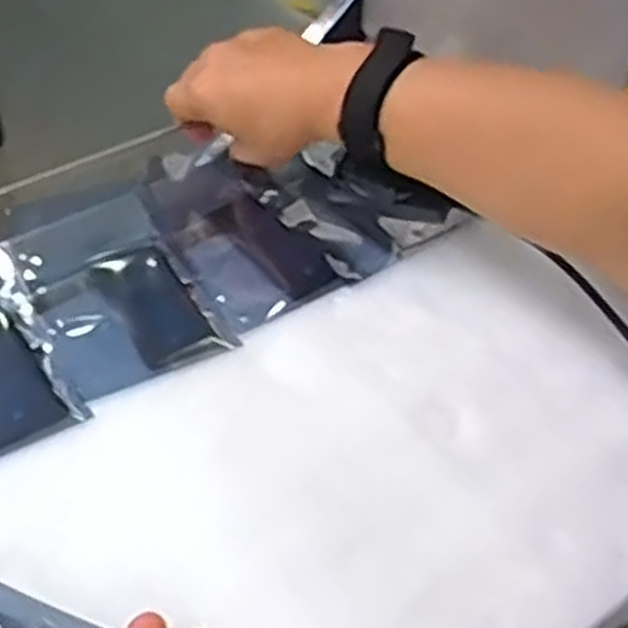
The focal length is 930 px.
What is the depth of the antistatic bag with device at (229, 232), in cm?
59.4
